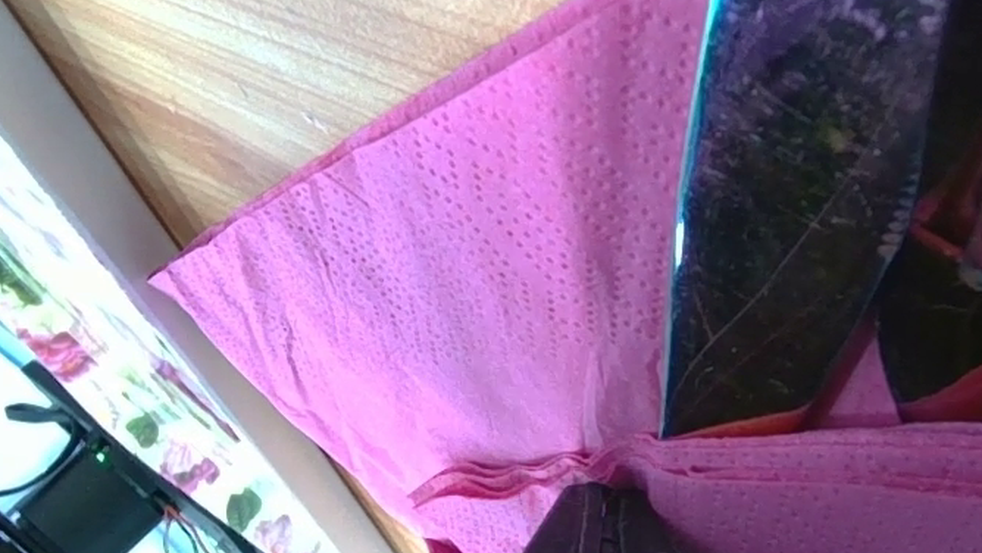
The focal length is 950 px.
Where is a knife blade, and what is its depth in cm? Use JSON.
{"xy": [800, 136], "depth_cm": 7.5}
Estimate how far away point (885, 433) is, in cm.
9.2
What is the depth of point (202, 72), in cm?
13.9
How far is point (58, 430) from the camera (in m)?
0.576
